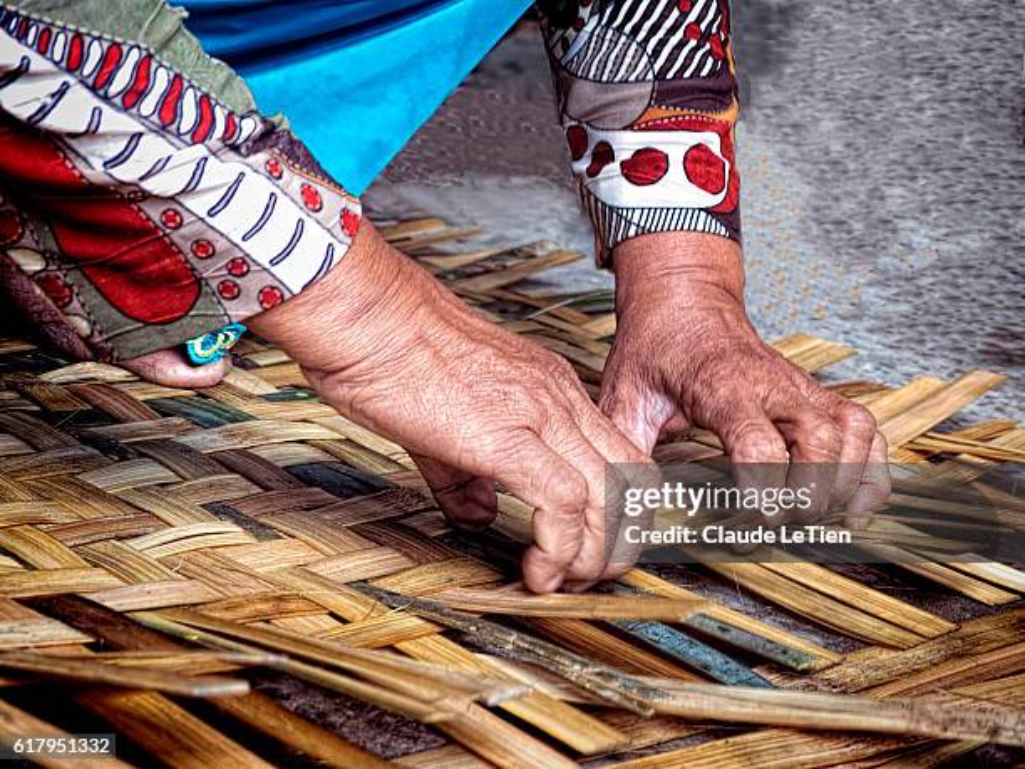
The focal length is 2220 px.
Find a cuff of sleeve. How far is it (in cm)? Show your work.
Position in the image: (657, 180)
Opposite edges: (580, 181), (737, 176)
Apparent size = √((737 - 580)² + (181 - 176)²) = 157 px
Real size ≈ 10.0 cm
Depth = focal length · real size / apparent size = 2220 · 10.0 / 157 = 141.4 cm
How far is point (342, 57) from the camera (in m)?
1.488
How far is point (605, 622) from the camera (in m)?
1.132
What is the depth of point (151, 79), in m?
1.088
